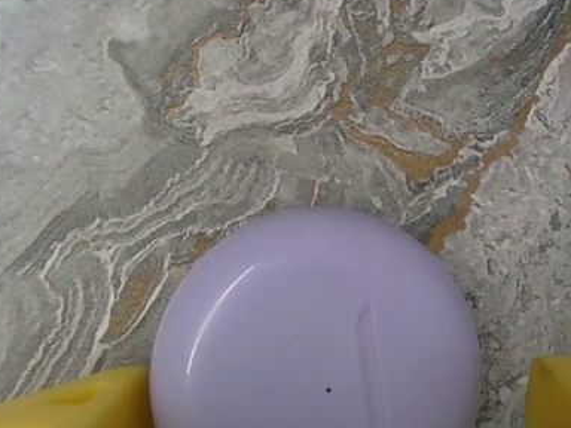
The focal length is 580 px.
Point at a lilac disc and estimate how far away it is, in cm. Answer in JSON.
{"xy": [315, 364], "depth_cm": 7.9}
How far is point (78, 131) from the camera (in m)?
0.097
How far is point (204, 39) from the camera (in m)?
0.101
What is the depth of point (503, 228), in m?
0.107
